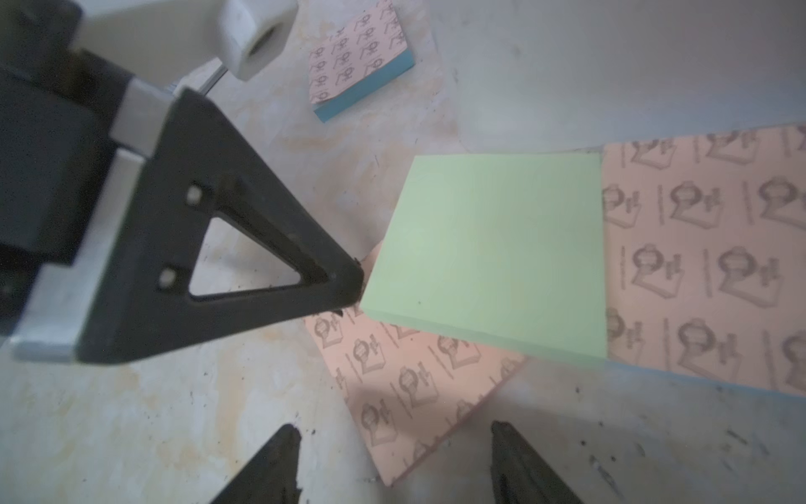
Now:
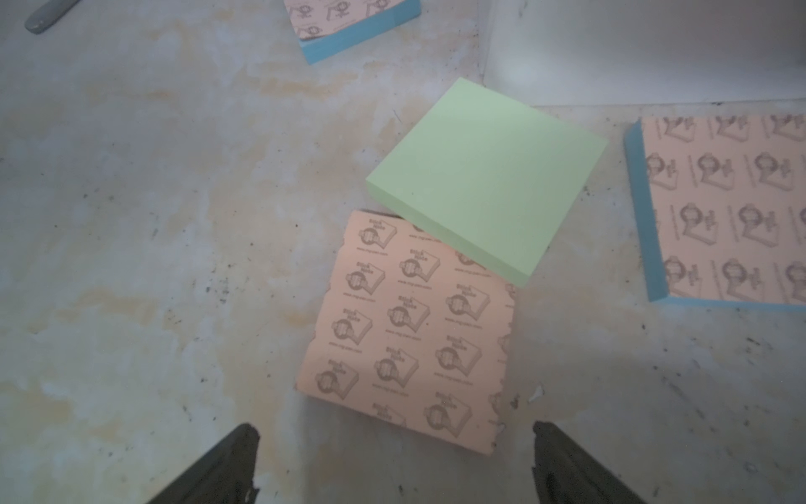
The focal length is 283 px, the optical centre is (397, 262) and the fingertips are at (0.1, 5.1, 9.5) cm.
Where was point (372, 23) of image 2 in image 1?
[369, 81]
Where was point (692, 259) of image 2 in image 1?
[637, 314]
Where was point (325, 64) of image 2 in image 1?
[334, 120]
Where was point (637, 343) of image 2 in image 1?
[566, 409]
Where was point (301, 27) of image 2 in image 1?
[314, 95]
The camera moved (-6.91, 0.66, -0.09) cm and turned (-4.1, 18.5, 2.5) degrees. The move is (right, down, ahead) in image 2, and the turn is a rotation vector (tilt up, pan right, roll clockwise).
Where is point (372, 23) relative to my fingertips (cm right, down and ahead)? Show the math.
Match in image 1: (369, 81)
Lens distortion: small
Corrected for the turn = (369, 81) rotated by (4.1, -18.5, -2.5) degrees = (256, 35)
Shift in x = 256 - 372 = -116 px
Pixels from centre = 256 - 397 = -141 px
Depth = (focal length * move right - pixels from centre * move ahead) / shift = (283 * (-6.91) - (-141) * (-0.09)) / (-116) = (-1955.53 - 12.69) / (-116) = -1968.22 / (-116) = 17.0 cm
Right of the camera: about -1.5 cm
Down from the camera: about -13.4 cm
From the fingertips = (right, down, depth) - fingertips = (-1.5, -13.4, 17.0) - (0.1, 5.1, 9.5) = (-1.6, -18.5, 7.5) cm
Between the fingers? no
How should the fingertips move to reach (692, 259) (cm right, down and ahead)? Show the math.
Match in image 1: (637, 314)
Lens distortion: small
Corrected for the turn = (637, 314) rotated by (4.1, -18.5, -2.5) degrees = (510, 279)
Shift in x = 510 - 692 = -182 px
Pixels from centre = 510 - 397 = 113 px
Depth = (focal length * move right - pixels from centre * move ahead) / shift = (283 * (-6.91) - 113 * (-0.09)) / (-182) = (-1955.53 - (-10.17)) / (-182) = -1945.36 / (-182) = 10.7 cm
Right of the camera = (x - centre x) * depth / focal length = (692 - 397) * 10.7 / 283 = 11.2 cm
Down from the camera = (y - centre y) * depth / focal length = (259 - 262) * 10.7 / 283 = -0.1 cm
From the fingertips = (right, down, depth) - fingertips = (11.2, -0.1, 10.7) - (0.1, 5.1, 9.5) = (11.1, -5.2, 1.2) cm
Between the fingers? no
